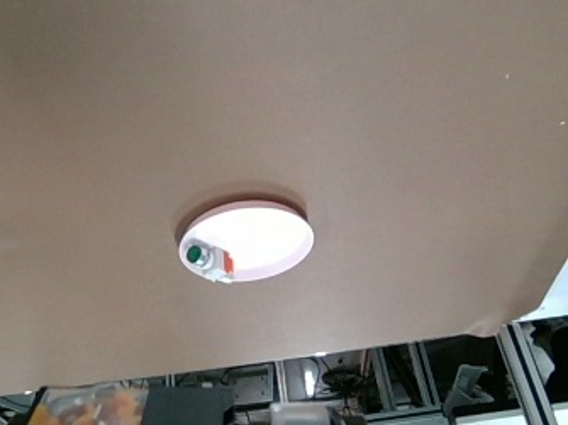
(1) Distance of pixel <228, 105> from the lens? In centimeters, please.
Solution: Pixel <228, 105> sits about 68.9 cm away.
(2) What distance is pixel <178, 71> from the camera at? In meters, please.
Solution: I'd say 0.641 m.
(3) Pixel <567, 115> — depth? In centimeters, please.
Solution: Roughly 79.3 cm from the viewpoint.
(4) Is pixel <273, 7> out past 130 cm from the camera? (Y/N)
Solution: N
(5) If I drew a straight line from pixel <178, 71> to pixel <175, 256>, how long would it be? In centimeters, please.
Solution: Straight line: 34.3 cm.
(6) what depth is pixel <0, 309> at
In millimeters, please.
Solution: About 968 mm.
